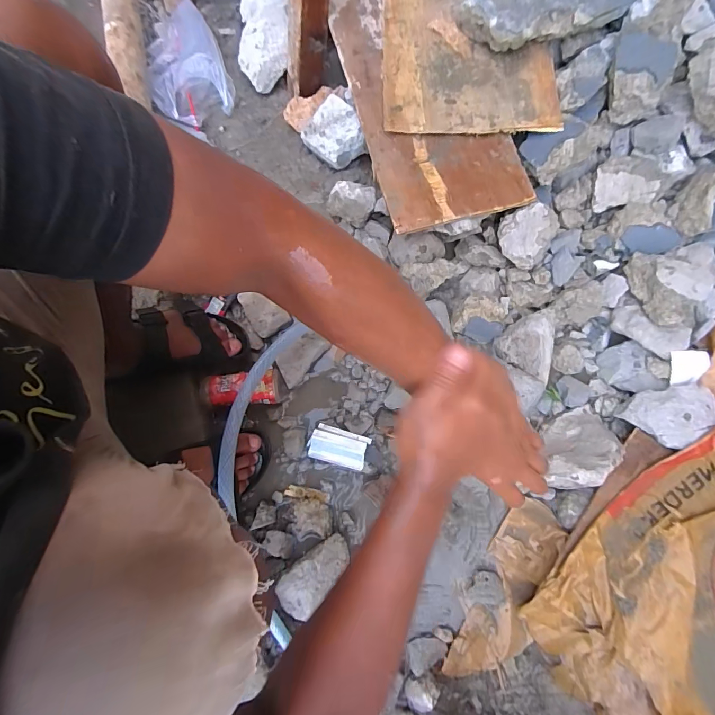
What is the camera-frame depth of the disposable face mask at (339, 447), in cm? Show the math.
Edges: (308, 439), (365, 457)
Actual size across the view ≈ 9.3 cm
Apparent size = √((365 - 308)² + (457 - 439)²) = 60 px
Focal length ≈ 370 px
Distance from the camera = focal length · actual size / apparent size = 370 · 9.3 / 60 = 57.4 cm
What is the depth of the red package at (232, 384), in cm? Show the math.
Edges: (203, 396), (285, 385)
Actual size across the view ≈ 13.4 cm
Apparent size = √((285 - 203)² + (396 - 385)²) = 83 px
Distance from the camera = focal length · actual size / apparent size = 370 · 13.4 / 83 = 59.7 cm
